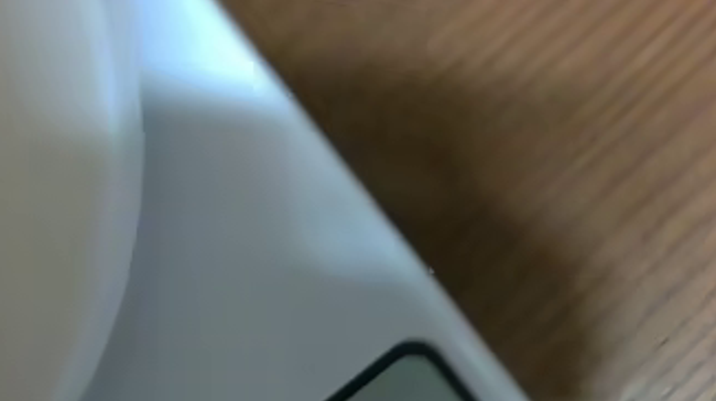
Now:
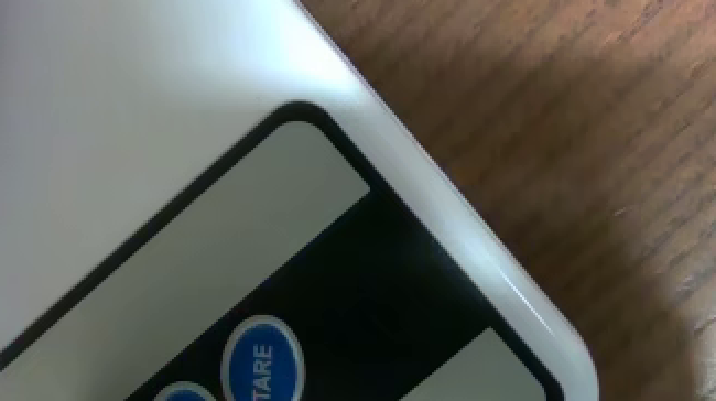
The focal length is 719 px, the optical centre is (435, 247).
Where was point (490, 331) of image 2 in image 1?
out of view
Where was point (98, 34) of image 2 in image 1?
[239, 276]
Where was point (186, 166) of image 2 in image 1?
[310, 390]
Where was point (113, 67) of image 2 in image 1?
[251, 304]
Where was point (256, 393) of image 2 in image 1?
out of view
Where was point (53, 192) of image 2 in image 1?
out of view
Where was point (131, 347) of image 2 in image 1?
out of view
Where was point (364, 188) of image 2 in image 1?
out of view
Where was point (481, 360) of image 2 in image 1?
out of view
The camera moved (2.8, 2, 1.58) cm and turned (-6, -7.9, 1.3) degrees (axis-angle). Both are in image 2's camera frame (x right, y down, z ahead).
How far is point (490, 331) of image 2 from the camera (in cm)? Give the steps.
Match in image 1: out of view, so can't triangulate
Estimated depth ≈ 9.3 cm
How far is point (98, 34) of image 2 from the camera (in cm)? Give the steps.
Match in image 1: (239, 276)
Lens distortion: small
Without the rotation = (239, 276) rotated by (6, 7.9, -1.3) degrees = (342, 204)
Shift in x = 342 − 98 = 244 px
Pixels from centre = 342 − 435 = -93 px
Depth = (focal length × move right − pixels from centre × move ahead) ÷ shift = (719 × 2.8 − (-93) × 1.58) ÷ 244 = (2013.2 − (-146.94)) ÷ 244 = 2160.14 ÷ 244 = 8.9 cm
